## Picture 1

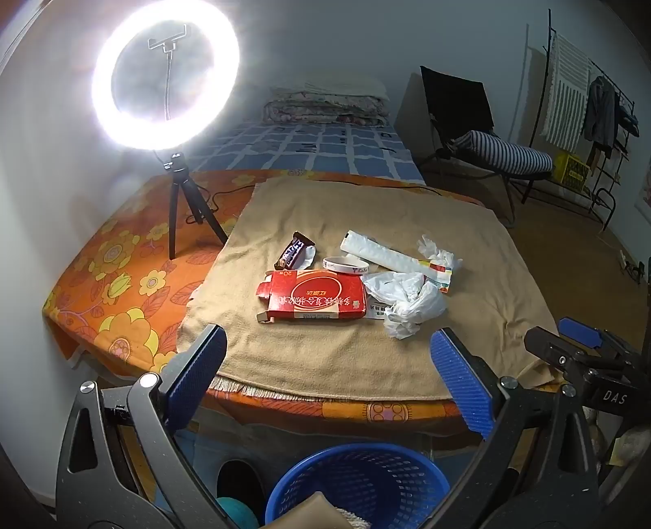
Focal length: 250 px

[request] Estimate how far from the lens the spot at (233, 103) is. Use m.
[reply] 1.332
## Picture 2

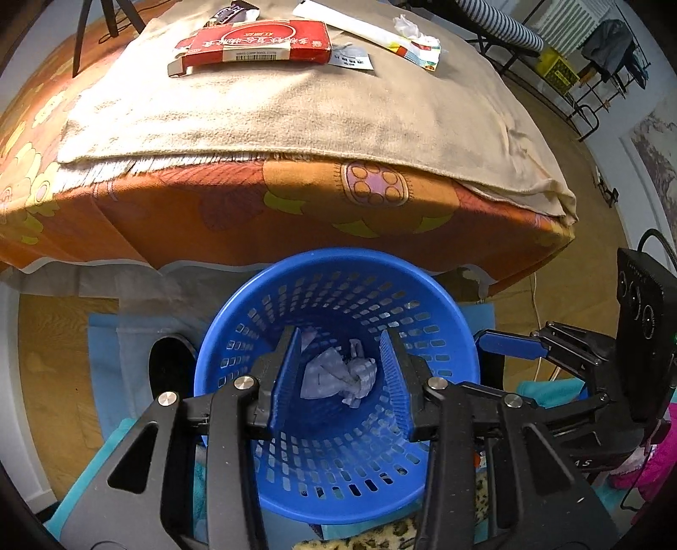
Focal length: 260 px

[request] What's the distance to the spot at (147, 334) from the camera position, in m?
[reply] 0.355
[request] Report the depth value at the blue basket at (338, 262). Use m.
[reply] 0.215
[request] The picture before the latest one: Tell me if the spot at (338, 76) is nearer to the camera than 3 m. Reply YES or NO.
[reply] YES.
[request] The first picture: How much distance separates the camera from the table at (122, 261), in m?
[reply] 0.434
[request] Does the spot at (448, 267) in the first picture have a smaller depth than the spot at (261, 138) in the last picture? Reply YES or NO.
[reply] NO.
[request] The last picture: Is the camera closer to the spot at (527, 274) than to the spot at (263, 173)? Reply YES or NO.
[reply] NO.
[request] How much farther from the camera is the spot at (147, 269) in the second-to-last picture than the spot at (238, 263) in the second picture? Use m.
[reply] 0.123
